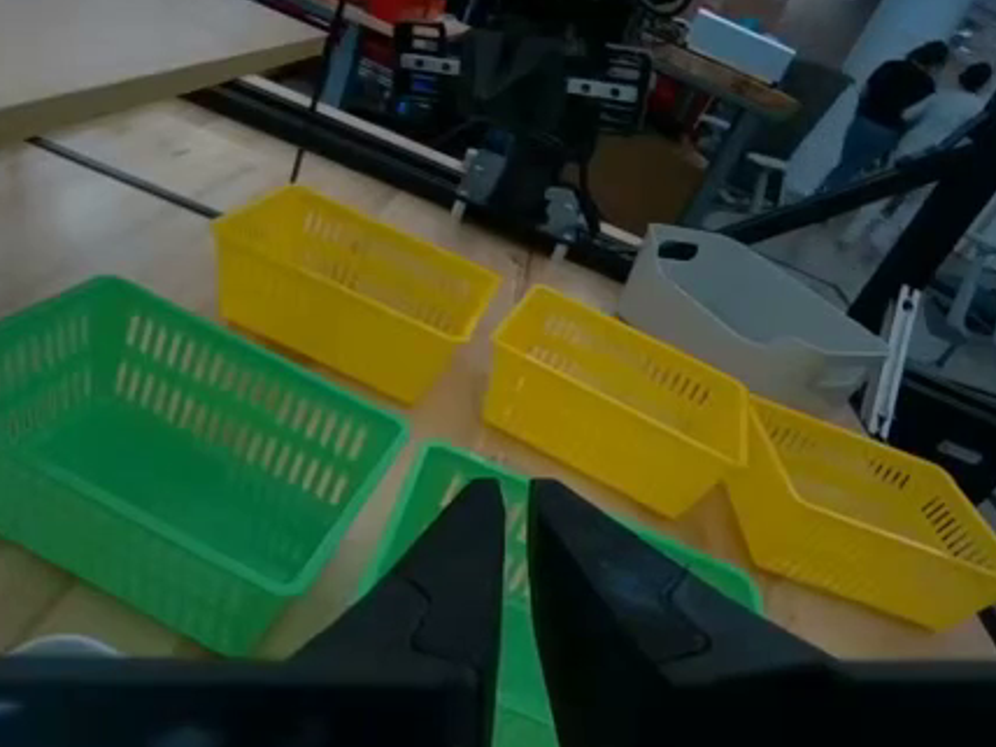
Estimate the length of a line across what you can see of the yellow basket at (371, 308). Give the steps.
Real size ≈ 14.3 cm
Edge pixels: (215, 229), (462, 343)
Size in pixels = √((462 − 215)² + (343 − 229)²) = 272 px
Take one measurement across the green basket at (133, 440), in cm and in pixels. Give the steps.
Real size ≈ 11.3 cm
Edge pixels: (60, 565), (194, 317)
Size in pixels = √((194 − 60)² + (565 − 317)²) = 282 px
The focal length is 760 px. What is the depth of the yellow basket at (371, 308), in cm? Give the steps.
Distance = focal length × real size ÷ size in pixels = 760 × 14.3 ÷ 272 = 40.0 cm
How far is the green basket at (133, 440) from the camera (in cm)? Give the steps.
Distance = focal length × real size ÷ size in pixels = 760 × 11.3 ÷ 282 = 30.5 cm
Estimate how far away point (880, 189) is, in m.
0.682
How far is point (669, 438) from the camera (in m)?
0.406
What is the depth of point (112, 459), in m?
0.314
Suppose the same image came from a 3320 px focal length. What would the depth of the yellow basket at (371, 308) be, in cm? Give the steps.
Distance = focal length × real size ÷ size in pixels = 3320 × 14.3 ÷ 272 = 174.5 cm
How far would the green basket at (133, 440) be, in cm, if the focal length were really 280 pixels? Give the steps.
Distance = focal length × real size ÷ size in pixels = 280 × 11.3 ÷ 282 = 11.2 cm
